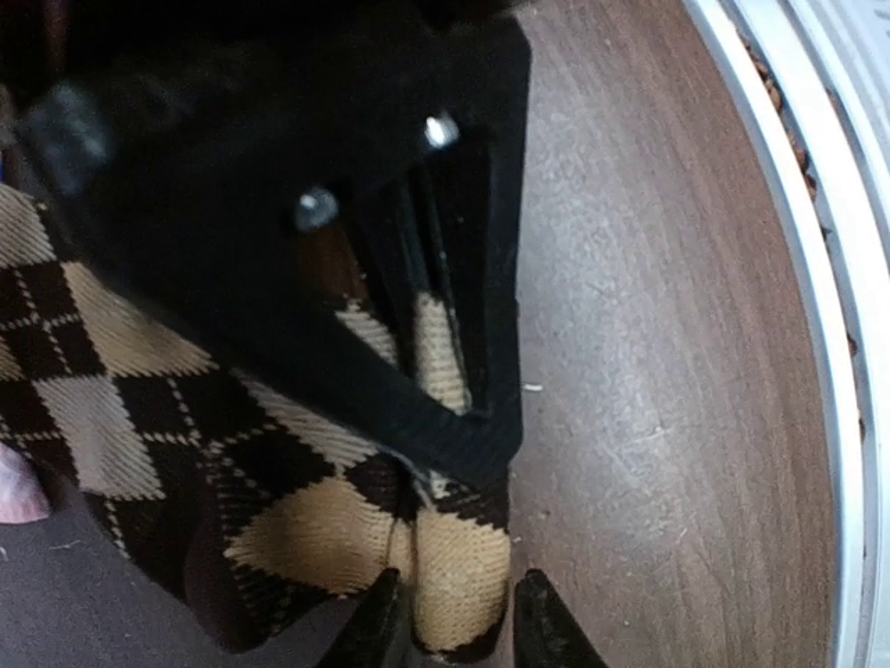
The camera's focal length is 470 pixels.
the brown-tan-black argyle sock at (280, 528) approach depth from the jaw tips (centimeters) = 0.5
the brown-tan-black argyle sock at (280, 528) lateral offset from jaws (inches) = left by 1.6
